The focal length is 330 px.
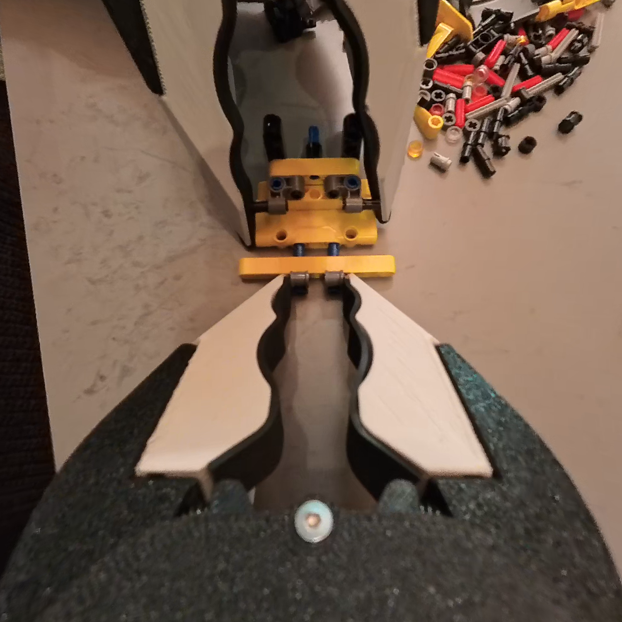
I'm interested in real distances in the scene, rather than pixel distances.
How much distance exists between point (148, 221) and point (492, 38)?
203mm

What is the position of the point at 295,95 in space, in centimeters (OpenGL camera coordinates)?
(-0.8, 11.6, -17.9)

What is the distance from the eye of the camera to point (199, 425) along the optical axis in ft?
0.236

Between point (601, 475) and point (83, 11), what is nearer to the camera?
point (601, 475)

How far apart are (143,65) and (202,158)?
0.102ft

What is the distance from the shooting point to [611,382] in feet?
0.467

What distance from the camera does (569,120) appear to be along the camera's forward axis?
0.163 meters

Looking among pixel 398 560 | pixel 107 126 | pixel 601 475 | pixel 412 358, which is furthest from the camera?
pixel 107 126

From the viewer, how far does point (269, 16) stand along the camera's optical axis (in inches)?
7.34

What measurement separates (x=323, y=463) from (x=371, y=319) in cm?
7.2

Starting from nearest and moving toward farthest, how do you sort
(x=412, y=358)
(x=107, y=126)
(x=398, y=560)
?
1. (x=398, y=560)
2. (x=412, y=358)
3. (x=107, y=126)

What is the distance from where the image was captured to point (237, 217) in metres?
0.144

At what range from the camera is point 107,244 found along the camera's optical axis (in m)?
0.164

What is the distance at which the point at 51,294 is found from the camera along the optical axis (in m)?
0.159

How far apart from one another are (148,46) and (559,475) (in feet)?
0.512

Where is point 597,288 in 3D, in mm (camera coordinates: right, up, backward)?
(134, 10, -152)

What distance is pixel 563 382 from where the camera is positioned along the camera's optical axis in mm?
143

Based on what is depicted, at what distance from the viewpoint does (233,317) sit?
0.106 meters

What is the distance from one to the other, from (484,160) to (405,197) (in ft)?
0.139

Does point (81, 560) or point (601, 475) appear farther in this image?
point (601, 475)

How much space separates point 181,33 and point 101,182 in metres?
0.096

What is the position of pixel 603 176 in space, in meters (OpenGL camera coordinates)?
(0.148, 0.068, -0.164)
